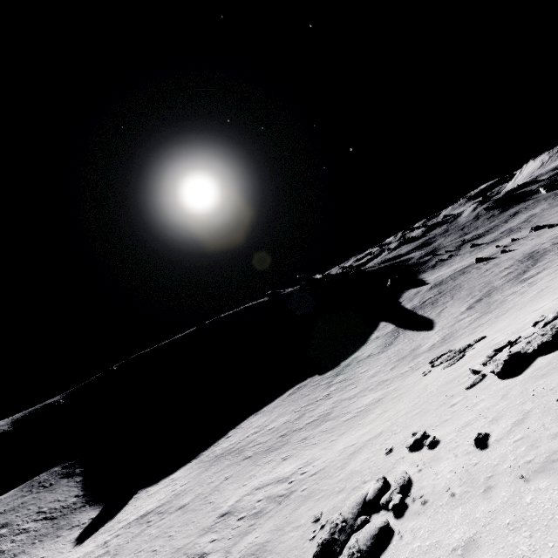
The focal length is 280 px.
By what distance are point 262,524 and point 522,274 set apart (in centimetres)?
3968

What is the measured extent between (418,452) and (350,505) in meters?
3.15

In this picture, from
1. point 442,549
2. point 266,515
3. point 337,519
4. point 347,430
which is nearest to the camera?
point 442,549

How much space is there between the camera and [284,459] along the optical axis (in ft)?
73.7

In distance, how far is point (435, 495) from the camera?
754 centimetres

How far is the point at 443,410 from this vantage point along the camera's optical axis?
40.5 feet

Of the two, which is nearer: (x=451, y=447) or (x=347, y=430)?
(x=451, y=447)

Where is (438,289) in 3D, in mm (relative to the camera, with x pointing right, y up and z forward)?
(30070, -1884, 52438)

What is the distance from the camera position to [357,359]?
42906mm

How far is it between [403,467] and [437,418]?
2931mm

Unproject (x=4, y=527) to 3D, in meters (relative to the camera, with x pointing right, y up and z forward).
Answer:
(-39.22, -35.48, 39.91)

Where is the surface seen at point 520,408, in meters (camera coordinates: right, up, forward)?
(6.79, -3.65, 7.86)

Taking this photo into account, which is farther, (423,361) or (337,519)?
(423,361)

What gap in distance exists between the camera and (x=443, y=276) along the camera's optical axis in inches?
2351

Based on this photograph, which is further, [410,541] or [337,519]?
[337,519]

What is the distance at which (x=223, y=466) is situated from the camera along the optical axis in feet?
95.0

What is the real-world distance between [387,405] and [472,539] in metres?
17.5

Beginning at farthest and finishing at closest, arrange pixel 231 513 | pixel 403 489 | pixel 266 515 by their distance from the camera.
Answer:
pixel 231 513
pixel 266 515
pixel 403 489

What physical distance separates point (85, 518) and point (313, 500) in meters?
40.8

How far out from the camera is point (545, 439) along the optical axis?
625cm

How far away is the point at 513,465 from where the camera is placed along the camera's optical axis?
630 cm

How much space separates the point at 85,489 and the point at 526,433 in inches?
2406

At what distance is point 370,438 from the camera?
1738cm
